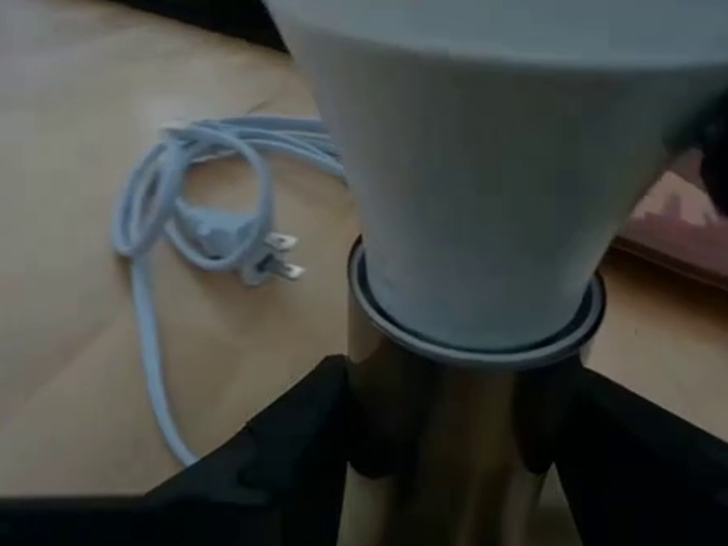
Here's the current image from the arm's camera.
Pixel <174, 12> has a depth from the camera of 42.7 cm.
From the look of it, pixel <549, 266> is 5.9 cm from the camera.
The distance between the lens and pixel <496, 442> is 7.6 cm.
From the camera's viewpoint, the farther of pixel <601, 346> and pixel <506, 500> is pixel <601, 346>.
Pixel <68, 181> sits 22.8 cm from the camera.
From pixel <496, 442> to pixel <549, 266> it is 3.0 cm.
Pixel <475, 379> appears at a camera distance of 6.7 cm.
